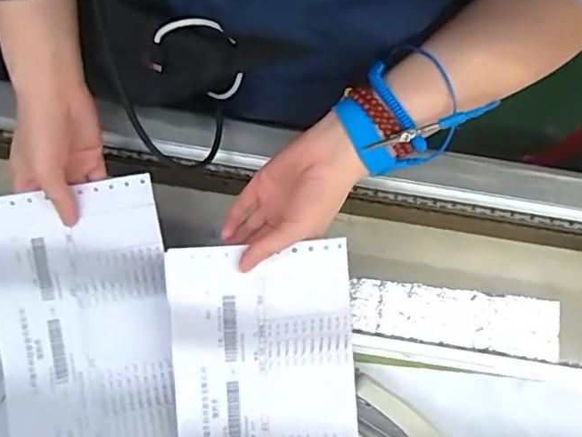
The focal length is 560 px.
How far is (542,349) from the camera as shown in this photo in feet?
1.92

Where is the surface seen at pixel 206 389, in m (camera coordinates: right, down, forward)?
(-0.063, 0.130, 0.430)

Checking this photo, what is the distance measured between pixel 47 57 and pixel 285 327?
0.857 ft

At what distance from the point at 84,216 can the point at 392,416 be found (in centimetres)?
30.1

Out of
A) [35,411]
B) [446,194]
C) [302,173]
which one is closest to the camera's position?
[302,173]

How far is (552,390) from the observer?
1.540 ft

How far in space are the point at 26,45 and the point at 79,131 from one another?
7.3 cm

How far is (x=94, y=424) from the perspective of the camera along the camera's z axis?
1.504ft

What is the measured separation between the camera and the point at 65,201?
1.473 feet

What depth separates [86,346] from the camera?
0.47 metres

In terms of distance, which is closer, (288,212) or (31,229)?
(288,212)

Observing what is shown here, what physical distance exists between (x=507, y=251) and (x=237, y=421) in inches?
14.23

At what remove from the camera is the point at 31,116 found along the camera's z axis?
1.367 ft

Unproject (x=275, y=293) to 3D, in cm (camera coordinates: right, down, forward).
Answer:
(-1.1, 5.8, 42.8)

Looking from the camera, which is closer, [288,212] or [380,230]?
[288,212]

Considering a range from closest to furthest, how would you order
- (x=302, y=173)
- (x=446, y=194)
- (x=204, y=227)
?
(x=302, y=173)
(x=446, y=194)
(x=204, y=227)

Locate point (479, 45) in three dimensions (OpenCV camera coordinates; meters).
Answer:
(0.129, -0.117, 0.372)

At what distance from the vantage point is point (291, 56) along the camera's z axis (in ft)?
1.41

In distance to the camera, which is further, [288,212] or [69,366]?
[69,366]

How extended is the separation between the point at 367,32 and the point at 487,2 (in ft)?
0.30

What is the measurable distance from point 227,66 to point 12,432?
0.33 m

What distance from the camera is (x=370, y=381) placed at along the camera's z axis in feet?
1.51

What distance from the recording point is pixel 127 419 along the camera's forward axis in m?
0.46
